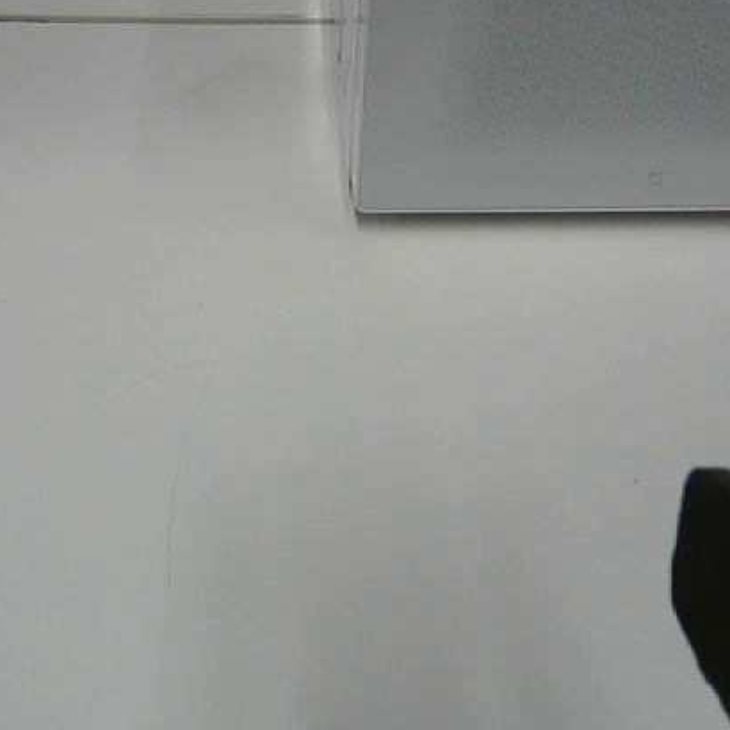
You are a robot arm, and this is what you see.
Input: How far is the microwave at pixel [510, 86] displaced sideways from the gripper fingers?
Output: 10.2 centimeters right
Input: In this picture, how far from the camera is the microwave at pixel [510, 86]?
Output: About 47.4 centimeters
